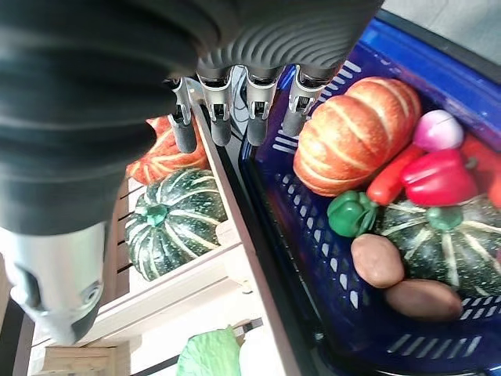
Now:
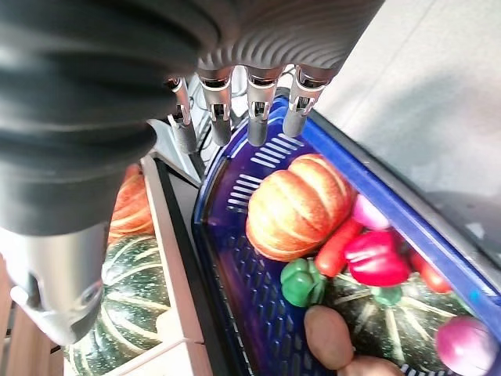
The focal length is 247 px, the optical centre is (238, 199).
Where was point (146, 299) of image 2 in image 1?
[204, 215]
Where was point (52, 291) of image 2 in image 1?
on the gripper
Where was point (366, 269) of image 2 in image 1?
[426, 188]
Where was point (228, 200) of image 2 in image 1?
[276, 133]
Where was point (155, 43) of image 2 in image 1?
on the gripper
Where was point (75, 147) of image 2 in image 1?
on the gripper
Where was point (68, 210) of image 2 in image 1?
on the gripper
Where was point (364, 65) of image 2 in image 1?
out of view
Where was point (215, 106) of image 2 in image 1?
on the gripper
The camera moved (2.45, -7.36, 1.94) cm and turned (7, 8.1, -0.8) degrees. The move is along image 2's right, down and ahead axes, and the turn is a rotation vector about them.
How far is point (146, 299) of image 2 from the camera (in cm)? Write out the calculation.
Match in image 1: (204, 215)
Lens distortion: small
With the camera's turn undone = (204, 215) rotated by (-7, -8.1, 0.8) degrees = (166, 246)
Shift in y = 246 - 299 = -53 px
Pixels from centre = 246 - 199 = 47 px
Depth = (focal length * move down - pixels from centre * move ahead) / shift = (247 * (-7.36) - 47 * 1.94) / (-53) = (-1817.92 - 91.18) / (-53) = -1909.1 / (-53) = 36.0 cm
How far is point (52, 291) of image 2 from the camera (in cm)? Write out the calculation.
Match in image 1: it moves with the camera, so can't triangulate
Estimated depth ≈ 6.6 cm
